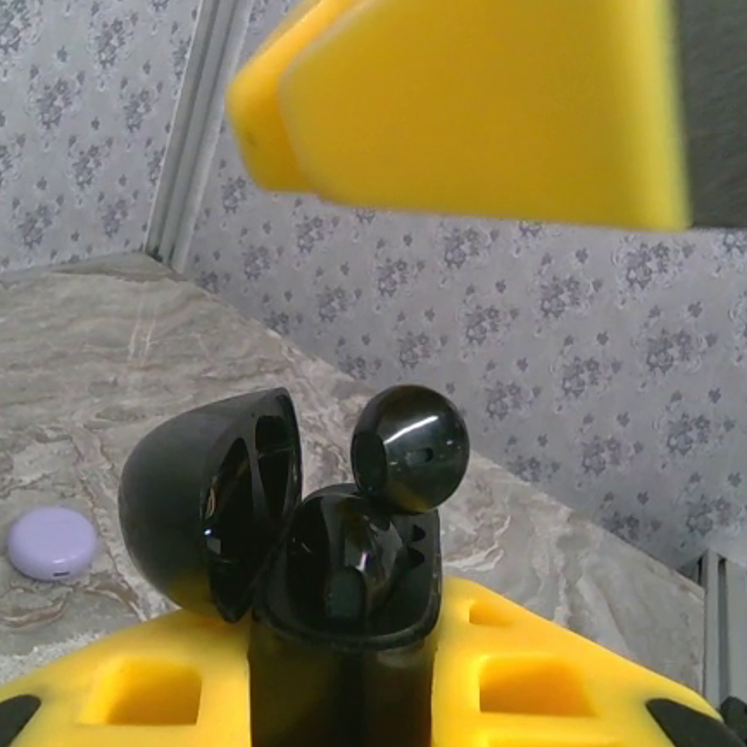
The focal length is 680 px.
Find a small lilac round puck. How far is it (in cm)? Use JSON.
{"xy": [54, 542], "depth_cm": 39.2}
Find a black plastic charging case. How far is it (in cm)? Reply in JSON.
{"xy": [347, 623], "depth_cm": 6.7}
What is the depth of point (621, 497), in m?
0.715
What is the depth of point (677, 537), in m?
0.698
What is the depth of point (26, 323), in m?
0.613
